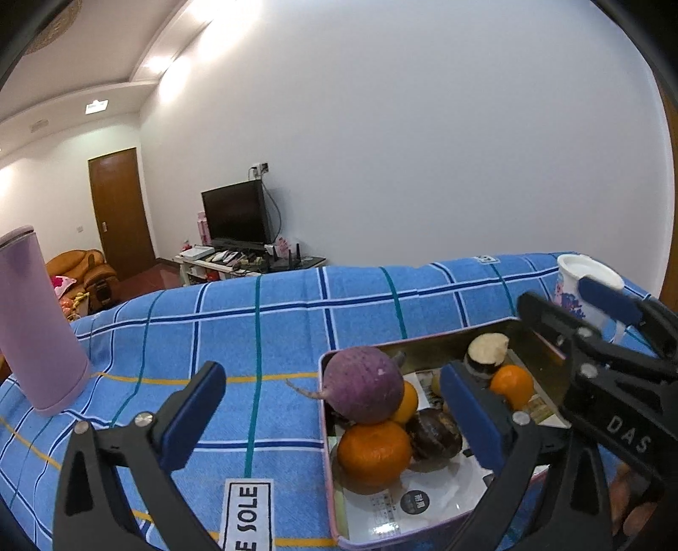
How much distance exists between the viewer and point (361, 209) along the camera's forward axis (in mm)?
1342

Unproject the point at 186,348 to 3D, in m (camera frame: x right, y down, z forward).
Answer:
(-0.168, 0.067, 0.260)

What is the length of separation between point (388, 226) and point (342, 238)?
30.1 cm

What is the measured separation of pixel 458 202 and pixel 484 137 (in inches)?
13.37

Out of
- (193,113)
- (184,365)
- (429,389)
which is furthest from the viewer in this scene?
(193,113)

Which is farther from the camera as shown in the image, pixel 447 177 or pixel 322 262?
pixel 322 262

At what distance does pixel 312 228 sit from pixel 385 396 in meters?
1.524

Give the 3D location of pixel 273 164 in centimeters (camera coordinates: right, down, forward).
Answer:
(-39.0, -83.9, 155.6)

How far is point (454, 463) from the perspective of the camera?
0.138 m

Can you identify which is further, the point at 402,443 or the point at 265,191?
the point at 265,191

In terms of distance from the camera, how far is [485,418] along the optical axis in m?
0.065

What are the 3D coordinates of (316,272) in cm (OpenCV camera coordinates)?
(-1.9, -2.1, 31.5)

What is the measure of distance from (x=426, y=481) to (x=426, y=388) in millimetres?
90

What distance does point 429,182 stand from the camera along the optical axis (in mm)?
1075

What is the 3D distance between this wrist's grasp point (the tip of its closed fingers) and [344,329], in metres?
0.144

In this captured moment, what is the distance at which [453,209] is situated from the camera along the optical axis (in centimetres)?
106.1

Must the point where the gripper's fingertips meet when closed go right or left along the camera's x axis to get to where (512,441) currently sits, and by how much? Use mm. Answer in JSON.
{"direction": "right", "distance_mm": 54}

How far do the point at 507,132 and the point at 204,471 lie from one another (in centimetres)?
131.1

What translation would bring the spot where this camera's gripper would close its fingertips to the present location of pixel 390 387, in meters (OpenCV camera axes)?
(0.033, 0.020, 0.005)

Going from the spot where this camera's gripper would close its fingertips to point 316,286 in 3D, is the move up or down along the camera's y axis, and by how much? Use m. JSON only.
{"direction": "up", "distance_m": 0.039}

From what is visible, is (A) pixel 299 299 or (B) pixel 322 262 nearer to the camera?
(A) pixel 299 299

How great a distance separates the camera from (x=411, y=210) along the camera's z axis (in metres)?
1.187

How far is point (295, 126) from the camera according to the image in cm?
134.7

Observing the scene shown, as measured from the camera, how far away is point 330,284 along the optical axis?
30.1 cm

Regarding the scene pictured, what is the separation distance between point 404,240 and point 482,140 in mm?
642

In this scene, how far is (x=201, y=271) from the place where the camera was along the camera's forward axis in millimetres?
1997

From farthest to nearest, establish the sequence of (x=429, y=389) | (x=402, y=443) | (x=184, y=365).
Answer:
(x=184, y=365) → (x=429, y=389) → (x=402, y=443)
